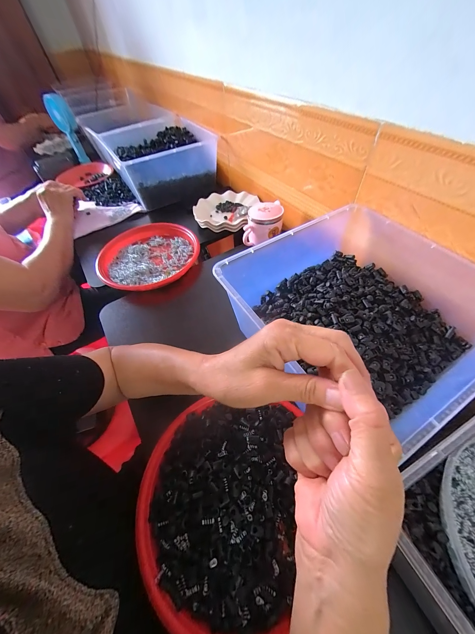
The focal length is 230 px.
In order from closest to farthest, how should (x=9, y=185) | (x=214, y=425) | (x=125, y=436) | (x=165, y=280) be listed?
(x=214, y=425) < (x=165, y=280) < (x=125, y=436) < (x=9, y=185)

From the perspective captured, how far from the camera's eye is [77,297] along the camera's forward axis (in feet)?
2.490

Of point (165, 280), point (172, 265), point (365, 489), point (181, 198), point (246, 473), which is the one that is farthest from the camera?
point (181, 198)

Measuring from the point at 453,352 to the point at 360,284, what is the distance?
162mm

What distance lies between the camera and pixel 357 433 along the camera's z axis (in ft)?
0.432

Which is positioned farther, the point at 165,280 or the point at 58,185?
the point at 58,185

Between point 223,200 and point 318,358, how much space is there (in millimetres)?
654

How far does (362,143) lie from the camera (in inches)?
14.47

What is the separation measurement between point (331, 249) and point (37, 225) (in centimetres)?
158.5

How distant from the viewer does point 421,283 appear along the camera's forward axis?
1.204ft

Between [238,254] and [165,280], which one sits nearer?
[238,254]

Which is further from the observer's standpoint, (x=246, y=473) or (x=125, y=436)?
(x=125, y=436)

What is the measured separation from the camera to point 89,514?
411mm

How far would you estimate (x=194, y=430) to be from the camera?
0.315m

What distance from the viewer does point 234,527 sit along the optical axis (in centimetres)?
25.1

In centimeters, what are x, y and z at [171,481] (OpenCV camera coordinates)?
(-8.1, 20.2, 28.2)

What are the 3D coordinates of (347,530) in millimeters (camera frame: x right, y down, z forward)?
(60, 116, 125)

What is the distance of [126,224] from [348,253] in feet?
2.083

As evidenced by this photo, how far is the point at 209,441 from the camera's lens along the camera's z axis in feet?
0.996

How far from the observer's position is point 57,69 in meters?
1.744

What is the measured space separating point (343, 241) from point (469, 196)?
0.182 m

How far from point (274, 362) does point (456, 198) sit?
348 millimetres

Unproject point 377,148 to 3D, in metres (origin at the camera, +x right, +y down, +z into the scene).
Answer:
(0.216, -0.260, 0.355)
